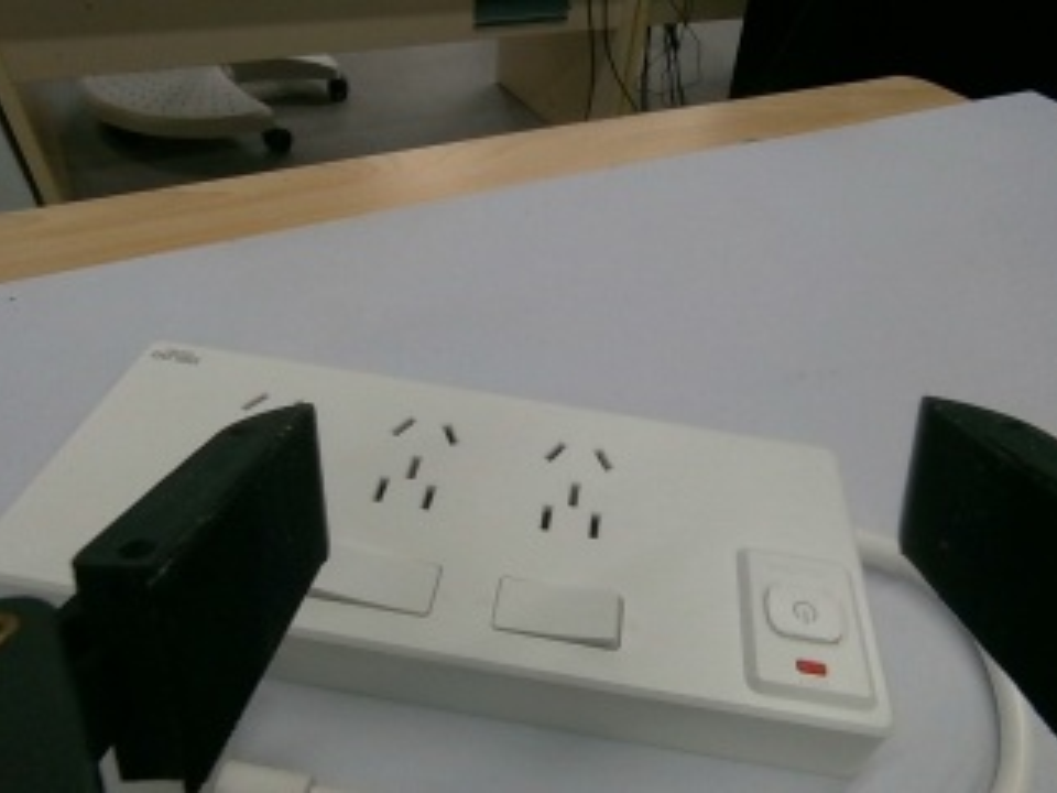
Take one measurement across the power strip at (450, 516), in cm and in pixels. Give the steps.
Physical size ≈ 8.7 cm
Edge pixels: (419, 702), (471, 392)
Size in the image = √((471 - 419)² + (702 - 392)²) = 314 px
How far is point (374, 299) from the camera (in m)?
0.29
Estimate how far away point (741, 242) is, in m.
0.35
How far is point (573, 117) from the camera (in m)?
1.83
